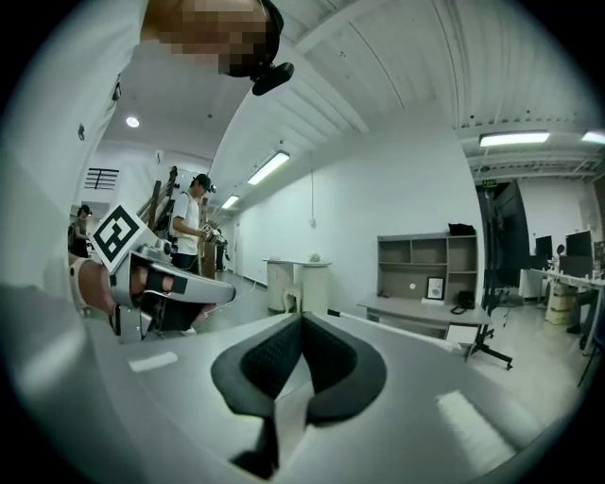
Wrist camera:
At what distance from the camera does the desk at x=416, y=309 appear? approximately 2.8 feet
At what distance from the camera does the surface at x=409, y=258 appear? approximately 3.8 feet
At what distance from the camera does the surface at x=219, y=215 appear? approximately 16.3 feet
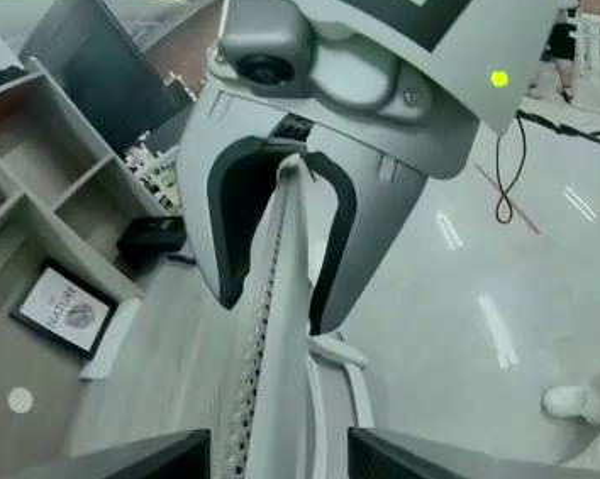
At what distance from the camera does the surface at x=366, y=302 appear? approximately 3.7 feet
At what distance from the camera does the surface at x=414, y=154 appear? approximately 0.3 feet
At what distance from the camera does the surface at x=78, y=439 appear? approximately 0.9 feet
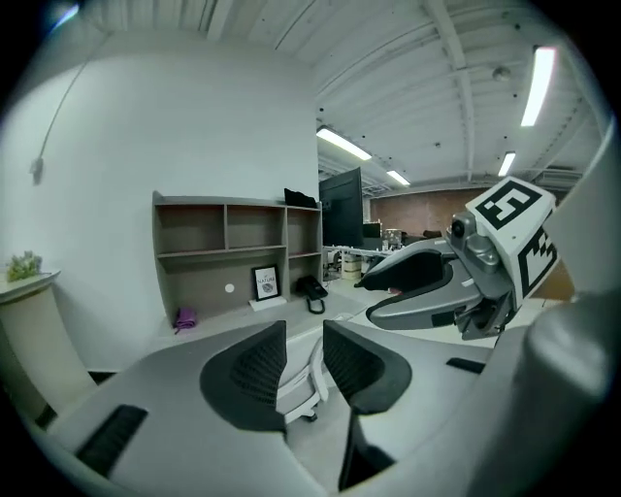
At what distance from the camera does the black phone at x=311, y=290 appear? approximately 2.9 feet
At what distance from the camera does the bench stand open shelves at x=234, y=242 appear? approximately 2.4 feet
At what distance from the camera does the surface at x=305, y=248 appear? approximately 3.3 feet
